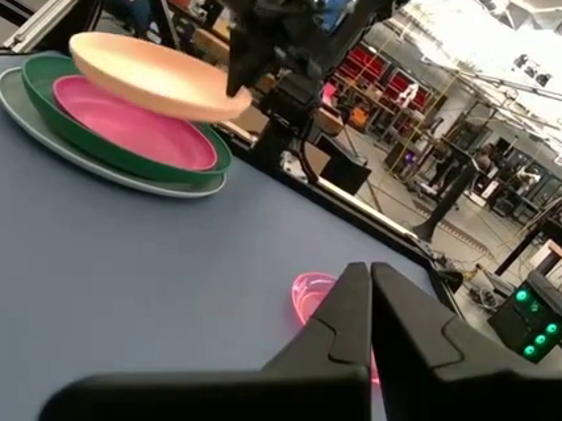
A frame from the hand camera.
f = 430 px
**Question:** Which has more distance from the camera: the point at (138, 350) or the point at (552, 46)?
**Answer:** point at (552, 46)

**Question:** Say which is nearer to the lens: the point at (245, 208) or the point at (445, 336).
**Answer:** point at (445, 336)

**Question:** I wonder if the point at (238, 221) is further away from the camera than the point at (50, 23).
**Answer:** no

**Question:** How far is the point at (394, 136) from me, looking through this camera? Measure in metres. Number only.
**Answer:** 4.708

